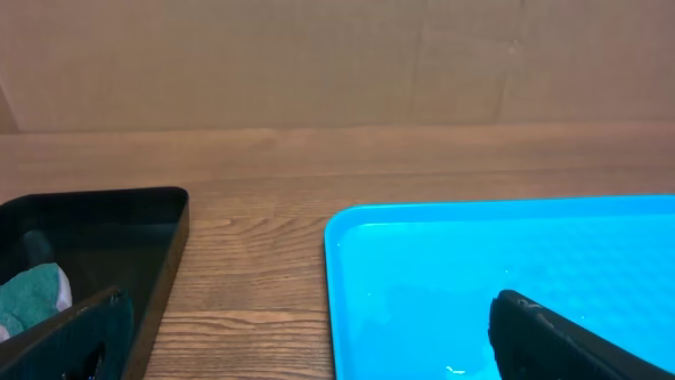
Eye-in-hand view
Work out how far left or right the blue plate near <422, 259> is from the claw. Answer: right 4.0 inches
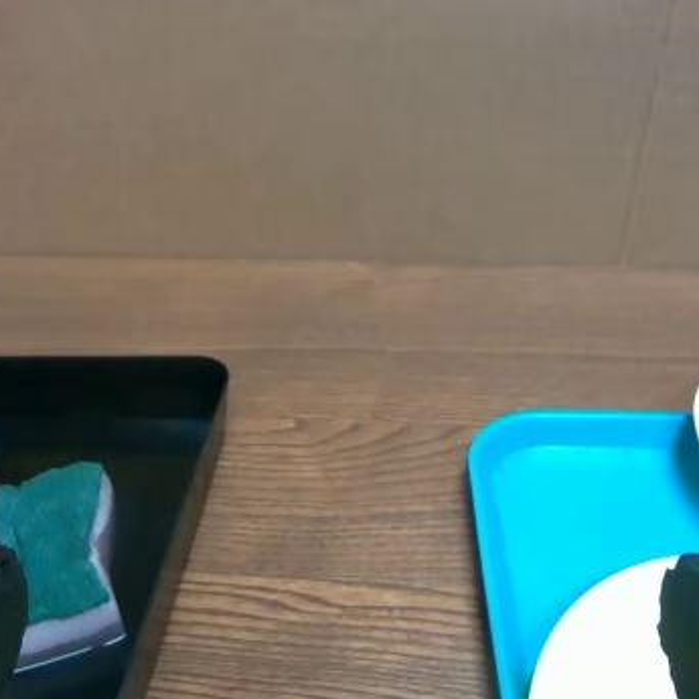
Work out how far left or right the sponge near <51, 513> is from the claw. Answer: left 5.2 inches
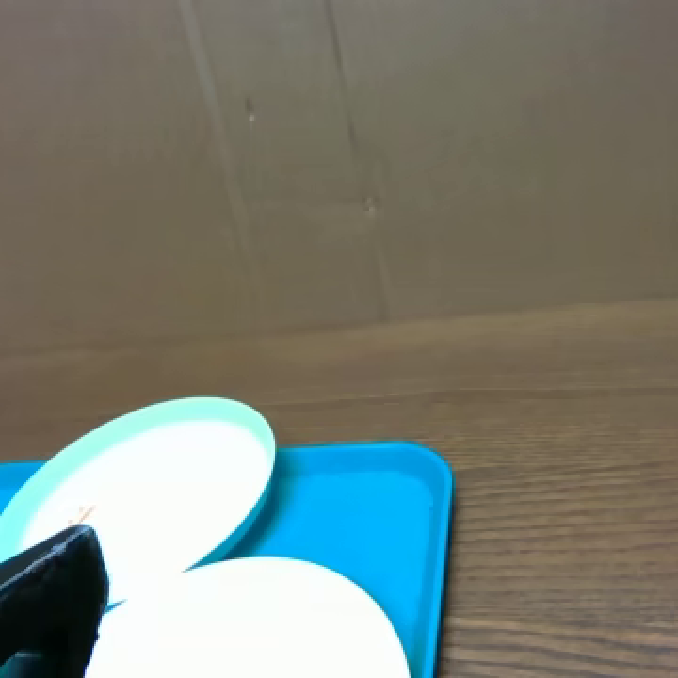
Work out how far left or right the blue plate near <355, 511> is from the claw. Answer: left 1.0 inches
